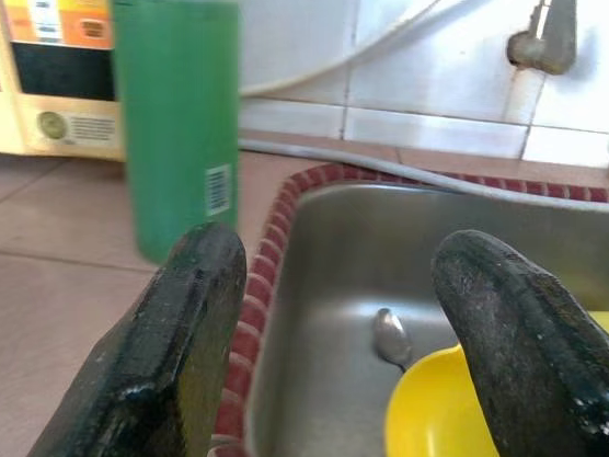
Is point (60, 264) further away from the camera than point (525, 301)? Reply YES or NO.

YES

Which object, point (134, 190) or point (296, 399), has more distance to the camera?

point (296, 399)

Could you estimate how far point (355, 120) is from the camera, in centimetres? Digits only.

45.2

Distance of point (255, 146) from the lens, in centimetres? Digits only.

40.7

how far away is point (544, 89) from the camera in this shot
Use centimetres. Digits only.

42.4

